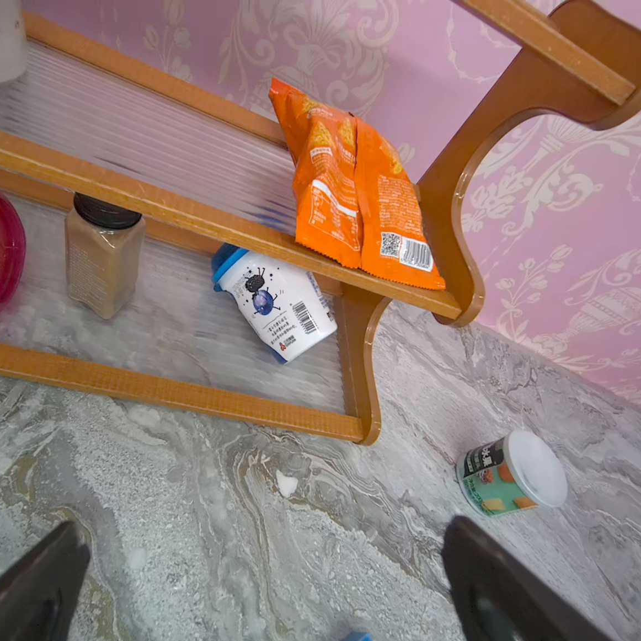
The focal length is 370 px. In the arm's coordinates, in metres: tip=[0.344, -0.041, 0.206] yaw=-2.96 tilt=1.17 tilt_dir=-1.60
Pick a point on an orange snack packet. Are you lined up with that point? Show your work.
Orange snack packet: at (319, 127)
Where the gripper would land if lowered straight down: (132, 591)
Error right in the picture ~ 0.039 m
Error up in the picture ~ 0.226 m
Picture right, in the arm's axes = (cos(yaw), sin(yaw)) = (cos(-2.96), sin(-2.96)) = (-0.984, -0.181)
Picture up, in the arm's axes = (-sin(yaw), cos(yaw)) = (0.181, -0.984)
Move = error right * picture right + error up * picture up = 0.039 * (-0.984, -0.181) + 0.226 * (0.181, -0.984) = (0.003, -0.229) m
Target = tip + move = (0.344, -0.041) + (0.003, -0.229) = (0.347, -0.270) m
Length of the move = sqrt(0.003**2 + (-0.229)**2) = 0.229 m
Lined up (within 0.02 m)? 0.229 >= 0.02, so no
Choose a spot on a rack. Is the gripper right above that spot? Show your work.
Rack: at (36, 120)
Where the gripper would land if lowered straight down: (132, 591)
Error right in the picture ~ -0.120 m
Error up in the picture ~ 0.201 m
Picture right, in the arm's axes = (cos(yaw), sin(yaw)) = (cos(-2.96), sin(-2.96)) = (-0.984, -0.181)
Picture up, in the arm's axes = (-sin(yaw), cos(yaw)) = (0.181, -0.984)
Move = error right * picture right + error up * picture up = -0.120 * (-0.984, -0.181) + 0.201 * (0.181, -0.984) = (0.154, -0.176) m
Target = tip + move = (0.344, -0.041) + (0.154, -0.176) = (0.498, -0.217) m
Length of the move = sqrt(0.154**2 + (-0.176)**2) = 0.234 m
Lined up (within 0.02 m)? 0.234 >= 0.02, so no
